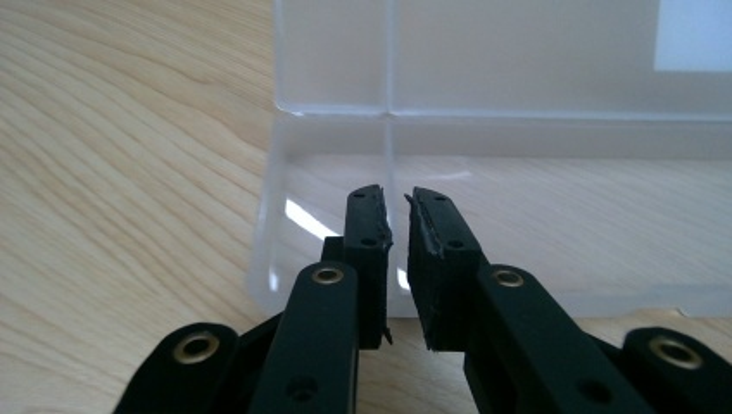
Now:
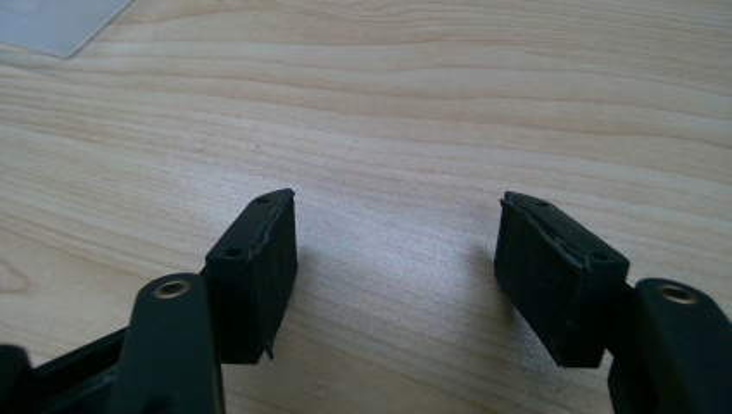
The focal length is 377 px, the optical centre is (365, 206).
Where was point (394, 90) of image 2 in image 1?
out of view
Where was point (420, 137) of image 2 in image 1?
out of view
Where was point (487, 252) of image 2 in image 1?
moved
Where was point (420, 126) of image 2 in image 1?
out of view
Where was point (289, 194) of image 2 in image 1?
on the gripper
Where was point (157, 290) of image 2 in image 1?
on the gripper
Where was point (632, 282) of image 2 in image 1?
on the gripper
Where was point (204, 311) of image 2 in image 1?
on the gripper
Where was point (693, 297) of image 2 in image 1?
on the gripper
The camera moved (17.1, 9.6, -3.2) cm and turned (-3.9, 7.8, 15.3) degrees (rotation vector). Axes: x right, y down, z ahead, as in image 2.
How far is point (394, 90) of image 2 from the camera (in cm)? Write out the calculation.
Same point in image 1: out of view, so can't triangulate
Depth ≈ 14.2 cm
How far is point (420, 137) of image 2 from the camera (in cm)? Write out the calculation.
Same point in image 1: out of view, so can't triangulate
Depth ≈ 13.2 cm
